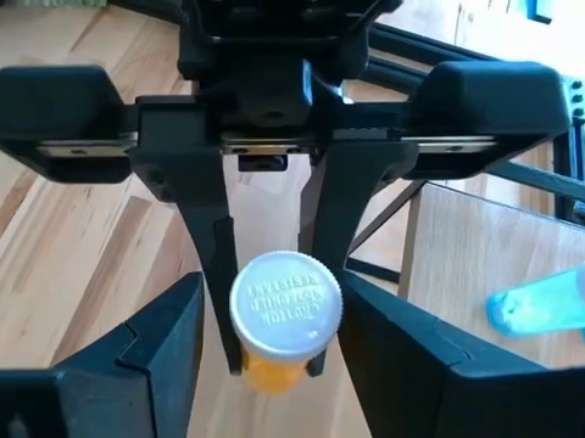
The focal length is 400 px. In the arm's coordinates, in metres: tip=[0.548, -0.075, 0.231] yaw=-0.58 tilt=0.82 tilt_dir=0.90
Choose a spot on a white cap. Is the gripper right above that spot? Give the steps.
White cap: pixel (284, 296)
Going straight down, the gripper lands at: (274, 286)
Error right in the image ~ -0.001 m
Error up in the image ~ -0.007 m
Image right, in the arm's axes = (cos(yaw), sin(yaw)) = (cos(-0.58), sin(-0.58)) = (0.836, -0.548)
Image up, in the arm's axes = (-sin(yaw), cos(yaw)) = (0.548, 0.836)
Move = error right * image right + error up * image up = -0.001 * (0.836, -0.548) + (-0.007) * (0.548, 0.836) = (-0.005, -0.005) m
New position = tip + move = (0.548, -0.075) + (-0.005, -0.005) = (0.543, -0.080) m
Length of the move = sqrt((-0.005)**2 + (-0.005)**2) = 0.007 m
Lined up (within 0.02 m)? 0.007 < 0.02, so yes
